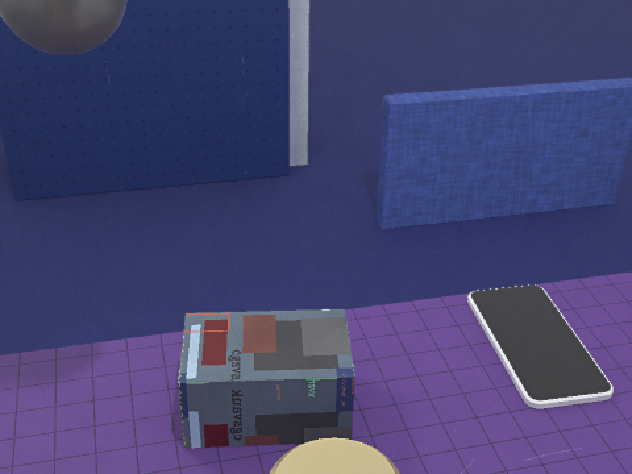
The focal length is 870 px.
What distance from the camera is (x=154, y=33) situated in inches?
79.69

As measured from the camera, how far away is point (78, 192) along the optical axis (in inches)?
86.01

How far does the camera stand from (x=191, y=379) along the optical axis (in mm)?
598

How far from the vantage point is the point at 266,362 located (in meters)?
0.614

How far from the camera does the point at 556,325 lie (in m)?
0.746

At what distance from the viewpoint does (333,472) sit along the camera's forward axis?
0.466 meters

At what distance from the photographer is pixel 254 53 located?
2.103 meters

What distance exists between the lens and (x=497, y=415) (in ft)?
2.171

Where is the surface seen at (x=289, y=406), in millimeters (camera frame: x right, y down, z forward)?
(-19, 120, 614)

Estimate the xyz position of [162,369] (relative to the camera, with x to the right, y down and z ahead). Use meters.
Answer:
(-0.123, 0.107, 0.704)
